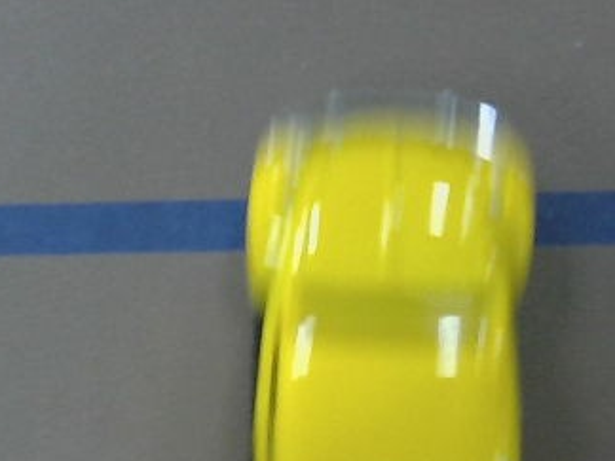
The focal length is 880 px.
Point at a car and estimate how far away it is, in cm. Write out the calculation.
Location: (390, 232)
Edge pixels: (254, 412), (518, 419)
Apparent size = √((518 - 254)² + (419 - 412)²) = 264 px
True size ≈ 4.0 cm
Distance from the camera = focal length · true size / apparent size = 880 · 4.0 / 264 = 13.3 cm
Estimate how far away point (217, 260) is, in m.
0.17
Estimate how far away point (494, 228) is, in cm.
13.6
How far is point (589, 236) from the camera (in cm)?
16.8
